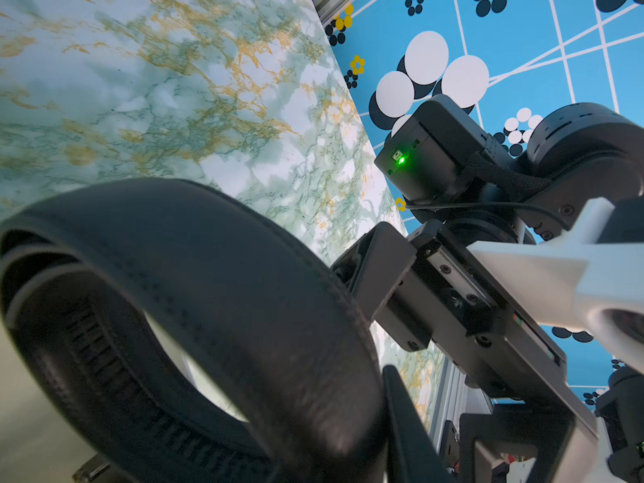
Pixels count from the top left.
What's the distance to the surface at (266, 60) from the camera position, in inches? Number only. 13.6
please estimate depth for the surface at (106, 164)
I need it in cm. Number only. 20.9
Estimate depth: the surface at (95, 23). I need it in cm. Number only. 21.9
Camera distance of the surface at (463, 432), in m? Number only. 0.157
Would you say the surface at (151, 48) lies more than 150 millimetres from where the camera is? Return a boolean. True
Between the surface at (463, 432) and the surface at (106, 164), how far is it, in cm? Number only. 28.9
